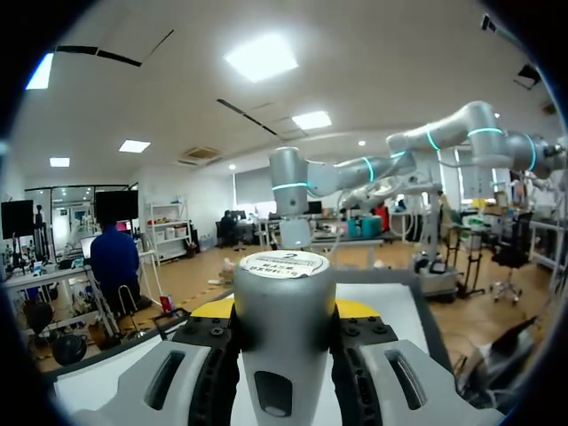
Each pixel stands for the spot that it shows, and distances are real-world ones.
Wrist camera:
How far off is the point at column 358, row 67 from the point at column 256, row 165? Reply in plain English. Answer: About 14.4 ft apart.
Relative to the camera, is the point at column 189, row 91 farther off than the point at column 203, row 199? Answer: no
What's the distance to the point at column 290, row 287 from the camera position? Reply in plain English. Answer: Roughly 0.2 ft.
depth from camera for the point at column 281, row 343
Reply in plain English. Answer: It's 0.2 ft away.
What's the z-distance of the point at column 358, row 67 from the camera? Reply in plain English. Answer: It's roughly 5.1 ft from the lens.
